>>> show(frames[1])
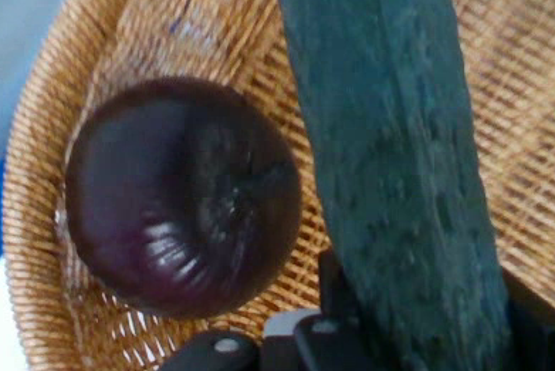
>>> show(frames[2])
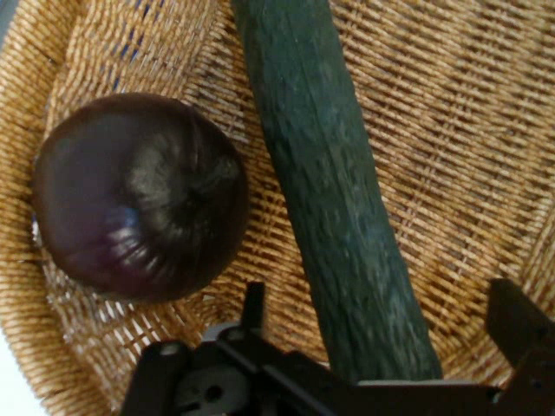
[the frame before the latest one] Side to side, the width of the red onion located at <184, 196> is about 77 millimetres.
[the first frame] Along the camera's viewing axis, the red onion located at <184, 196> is 262 millimetres out.
